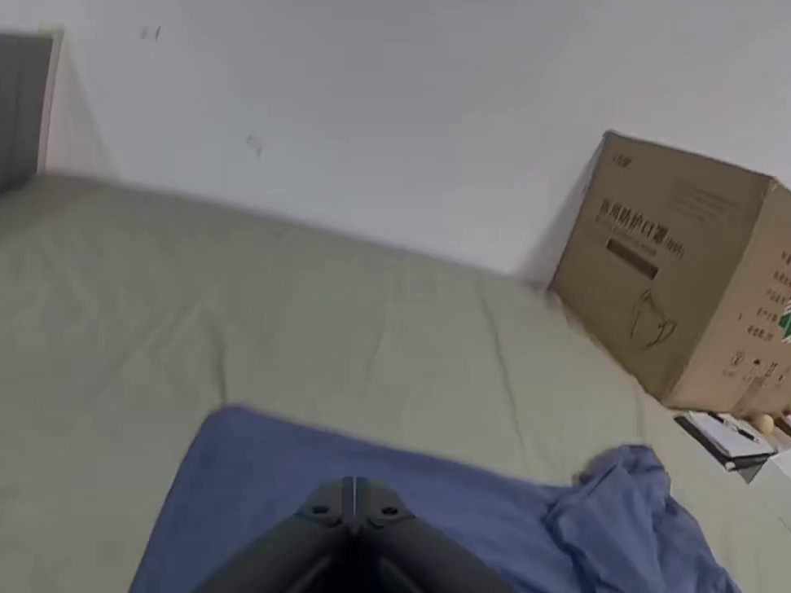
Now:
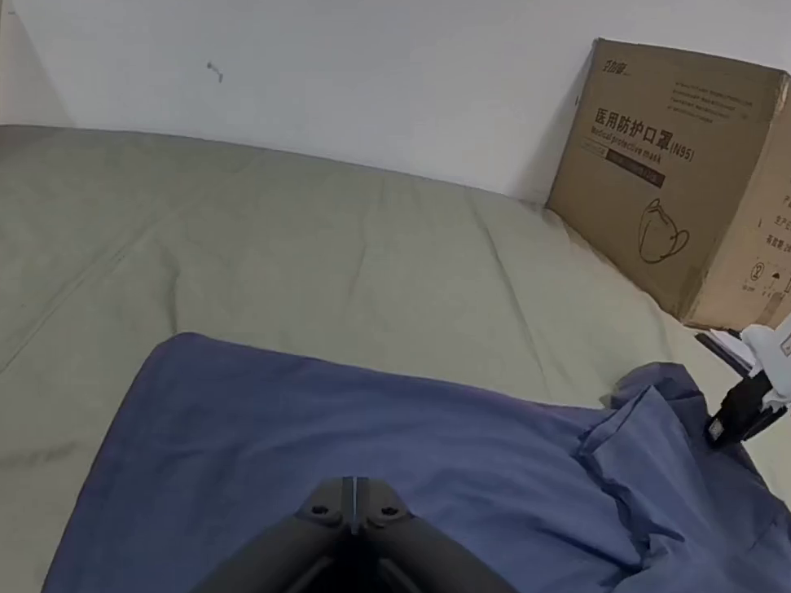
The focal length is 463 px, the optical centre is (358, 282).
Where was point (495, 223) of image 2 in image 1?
[498, 309]
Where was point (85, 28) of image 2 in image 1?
[136, 90]
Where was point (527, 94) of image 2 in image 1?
[538, 183]
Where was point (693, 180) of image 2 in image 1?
[682, 274]
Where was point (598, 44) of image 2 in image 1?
[608, 136]
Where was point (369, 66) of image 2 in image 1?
[395, 151]
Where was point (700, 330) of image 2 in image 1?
[680, 412]
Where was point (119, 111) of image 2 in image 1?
[161, 171]
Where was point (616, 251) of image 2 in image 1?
[609, 335]
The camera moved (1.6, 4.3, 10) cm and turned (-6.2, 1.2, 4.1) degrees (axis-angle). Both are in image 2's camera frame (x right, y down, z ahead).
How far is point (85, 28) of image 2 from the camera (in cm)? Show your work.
Same point in image 1: (136, 90)
Lens distortion: too large to triangulate
Estimated depth: about 87.1 cm
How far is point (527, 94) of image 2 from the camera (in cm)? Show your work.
Same point in image 1: (538, 183)
Lens distortion: too large to triangulate
Estimated depth: about 110.3 cm
